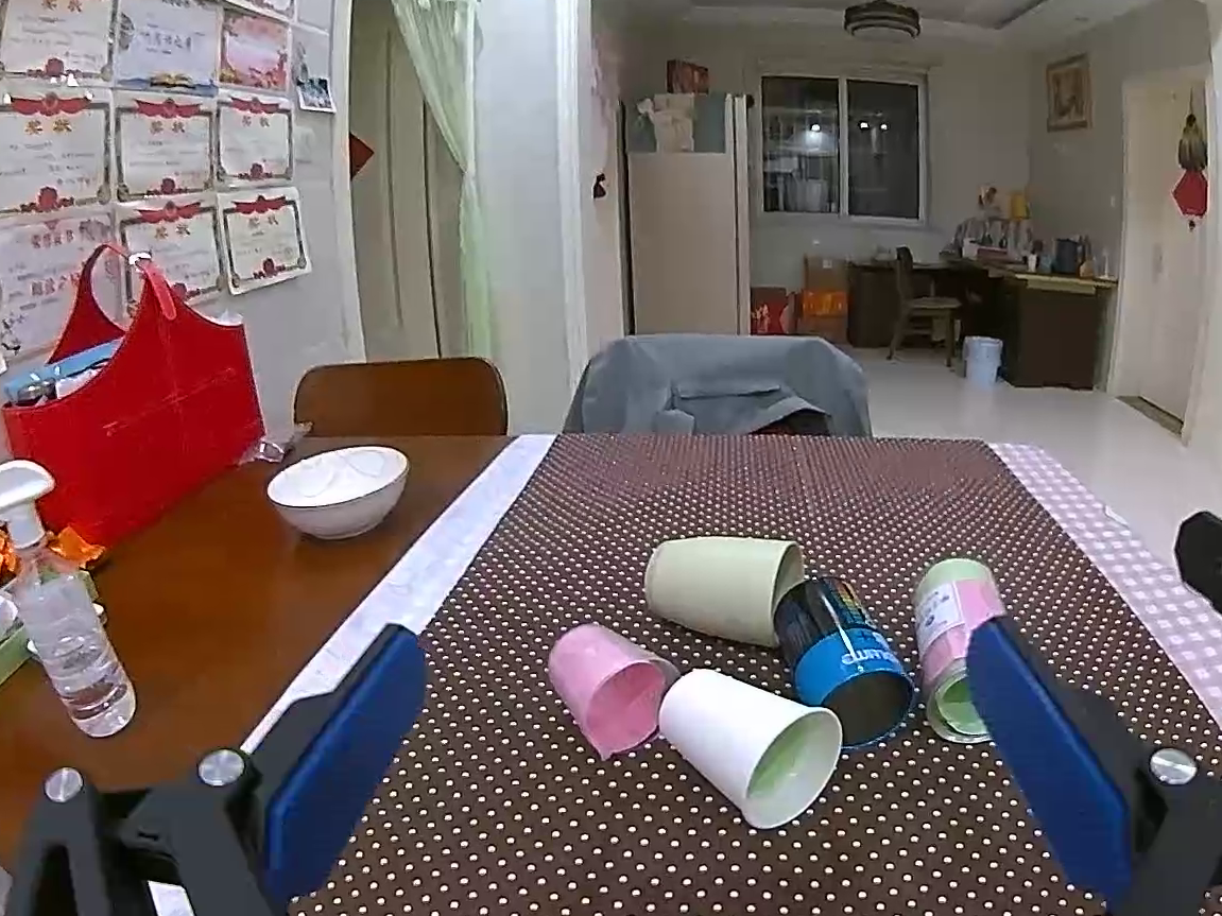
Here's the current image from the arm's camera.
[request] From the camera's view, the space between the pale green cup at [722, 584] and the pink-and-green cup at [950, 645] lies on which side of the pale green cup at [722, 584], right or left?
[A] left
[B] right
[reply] [B]
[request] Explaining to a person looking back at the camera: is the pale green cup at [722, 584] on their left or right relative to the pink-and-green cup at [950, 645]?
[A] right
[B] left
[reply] [A]
